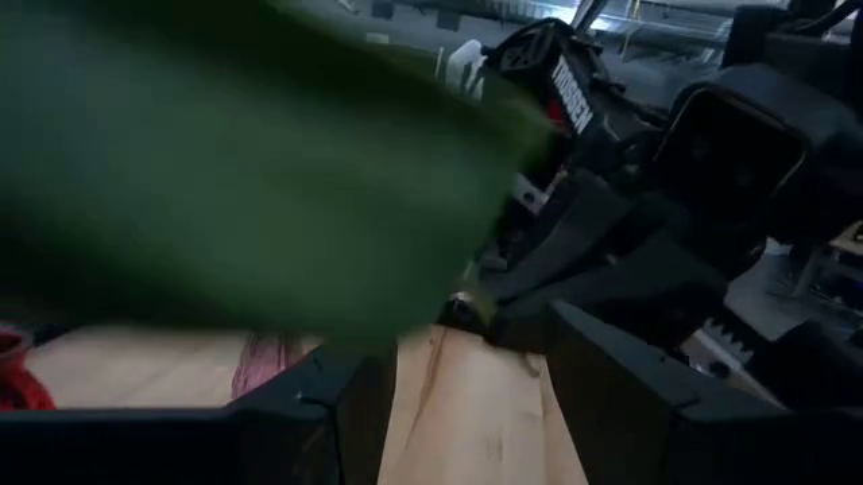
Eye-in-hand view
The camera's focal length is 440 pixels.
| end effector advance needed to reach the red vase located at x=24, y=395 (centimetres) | 13.5 |
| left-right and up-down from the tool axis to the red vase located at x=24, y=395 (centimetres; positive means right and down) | (-27.8, 13.3) |
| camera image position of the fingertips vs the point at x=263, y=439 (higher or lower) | higher |
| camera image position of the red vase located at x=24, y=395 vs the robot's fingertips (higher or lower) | lower |
